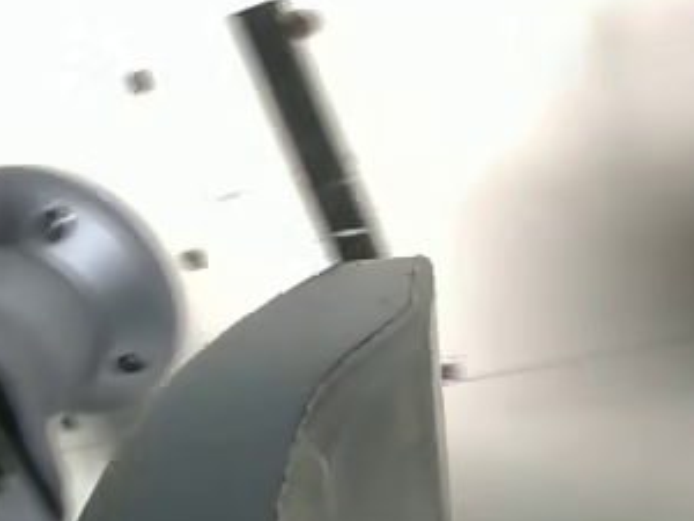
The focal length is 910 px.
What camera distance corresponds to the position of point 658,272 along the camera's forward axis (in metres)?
0.302

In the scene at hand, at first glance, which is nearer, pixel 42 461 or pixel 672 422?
pixel 42 461

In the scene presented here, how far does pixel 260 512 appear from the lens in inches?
3.01

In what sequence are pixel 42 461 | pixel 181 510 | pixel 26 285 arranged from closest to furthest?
pixel 181 510
pixel 42 461
pixel 26 285

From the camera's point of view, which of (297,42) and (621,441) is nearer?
(297,42)

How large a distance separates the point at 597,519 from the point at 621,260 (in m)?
0.118

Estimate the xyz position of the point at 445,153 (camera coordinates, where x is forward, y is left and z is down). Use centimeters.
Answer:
(30.3, -3.3, -3.5)

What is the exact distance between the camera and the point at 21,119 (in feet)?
1.111

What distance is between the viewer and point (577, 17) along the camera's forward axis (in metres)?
0.274

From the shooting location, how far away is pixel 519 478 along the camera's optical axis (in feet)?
1.165

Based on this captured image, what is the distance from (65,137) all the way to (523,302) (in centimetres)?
17.4

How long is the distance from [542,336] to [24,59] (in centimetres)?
20.5

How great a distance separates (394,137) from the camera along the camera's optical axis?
305 millimetres

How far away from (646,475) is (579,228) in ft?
0.357

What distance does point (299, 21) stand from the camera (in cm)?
29.7

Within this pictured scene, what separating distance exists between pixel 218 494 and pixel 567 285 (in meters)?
0.250

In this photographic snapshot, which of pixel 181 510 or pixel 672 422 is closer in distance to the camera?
pixel 181 510

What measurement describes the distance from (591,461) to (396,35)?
0.177 metres

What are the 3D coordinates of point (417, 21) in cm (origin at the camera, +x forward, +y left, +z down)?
(28.7, -2.2, -7.3)

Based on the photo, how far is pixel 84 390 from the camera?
35.2 centimetres

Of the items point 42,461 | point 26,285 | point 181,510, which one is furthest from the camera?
point 26,285

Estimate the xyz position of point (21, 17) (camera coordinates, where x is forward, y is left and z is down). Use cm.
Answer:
(32.2, 10.8, -8.1)

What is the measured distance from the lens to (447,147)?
302mm
